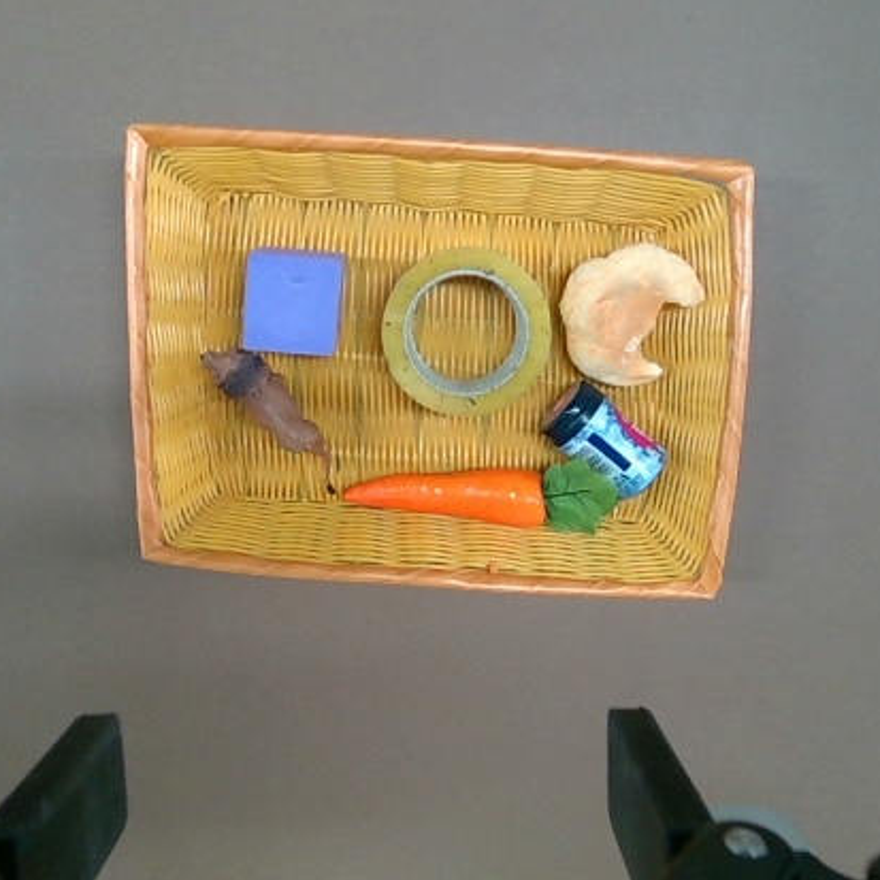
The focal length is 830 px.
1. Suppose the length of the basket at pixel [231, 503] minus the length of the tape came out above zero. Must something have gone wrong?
No
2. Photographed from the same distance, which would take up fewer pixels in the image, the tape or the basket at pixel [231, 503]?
The tape
